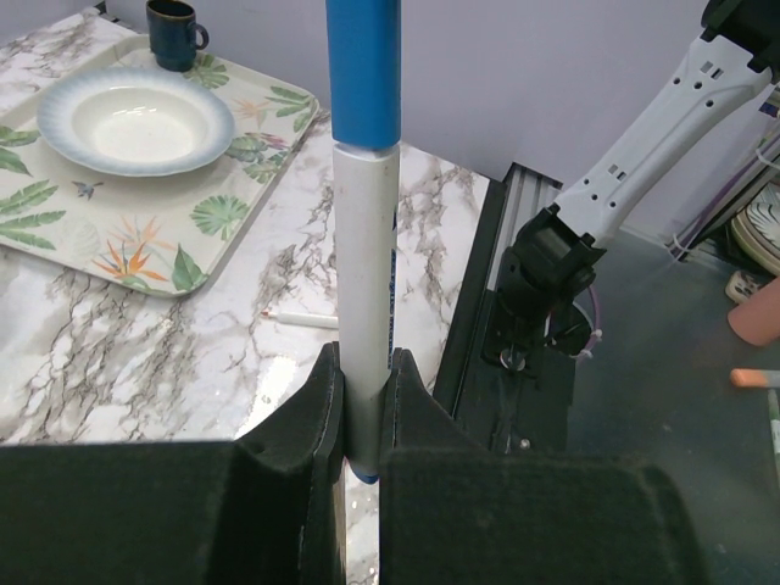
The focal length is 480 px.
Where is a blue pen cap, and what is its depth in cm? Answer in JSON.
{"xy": [363, 27], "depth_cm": 7.0}
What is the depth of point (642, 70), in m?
0.647
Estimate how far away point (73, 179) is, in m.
0.530
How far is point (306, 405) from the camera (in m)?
0.096
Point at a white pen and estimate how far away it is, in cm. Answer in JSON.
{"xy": [305, 319], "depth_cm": 50.3}
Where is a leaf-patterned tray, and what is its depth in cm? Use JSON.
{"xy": [152, 237], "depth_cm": 51.4}
